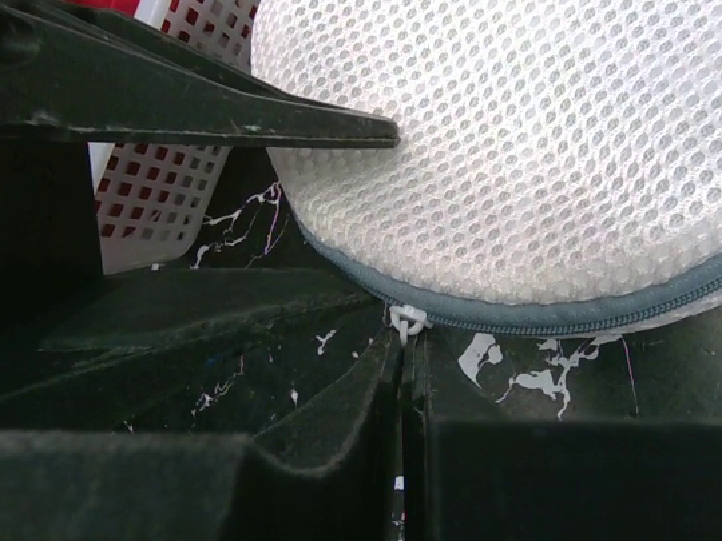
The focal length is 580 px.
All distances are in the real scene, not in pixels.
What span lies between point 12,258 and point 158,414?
249 millimetres

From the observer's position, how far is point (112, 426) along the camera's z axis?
0.385ft

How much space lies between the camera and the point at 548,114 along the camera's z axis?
0.126 meters

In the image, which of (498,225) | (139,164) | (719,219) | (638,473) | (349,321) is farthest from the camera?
(349,321)

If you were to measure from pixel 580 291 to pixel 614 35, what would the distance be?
0.059 meters

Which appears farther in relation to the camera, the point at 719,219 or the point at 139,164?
the point at 139,164

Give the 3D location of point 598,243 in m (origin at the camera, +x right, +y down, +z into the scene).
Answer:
(0.049, -0.006, 0.114)

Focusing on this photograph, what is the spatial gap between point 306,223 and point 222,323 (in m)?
0.037

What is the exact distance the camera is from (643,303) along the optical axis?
0.110m

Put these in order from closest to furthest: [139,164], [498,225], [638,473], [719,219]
1. [638,473]
2. [719,219]
3. [498,225]
4. [139,164]

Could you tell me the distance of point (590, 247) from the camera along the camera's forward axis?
115mm

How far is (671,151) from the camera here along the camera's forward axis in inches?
4.38

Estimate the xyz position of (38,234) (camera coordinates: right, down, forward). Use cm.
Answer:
(-7.1, -0.8, 13.9)

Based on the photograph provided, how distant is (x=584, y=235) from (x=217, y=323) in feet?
0.257

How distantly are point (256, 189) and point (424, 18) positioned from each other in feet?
0.691

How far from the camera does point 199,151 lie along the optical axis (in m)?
0.316

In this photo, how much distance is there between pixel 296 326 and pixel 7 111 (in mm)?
67

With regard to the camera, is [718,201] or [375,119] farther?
[375,119]

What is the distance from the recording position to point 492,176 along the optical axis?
128mm

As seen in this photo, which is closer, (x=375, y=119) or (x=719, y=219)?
(x=719, y=219)

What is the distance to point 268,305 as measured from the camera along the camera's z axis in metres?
0.132

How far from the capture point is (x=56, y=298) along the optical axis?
0.147 m

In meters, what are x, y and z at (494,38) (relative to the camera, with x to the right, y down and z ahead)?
(0.032, -0.056, 0.135)
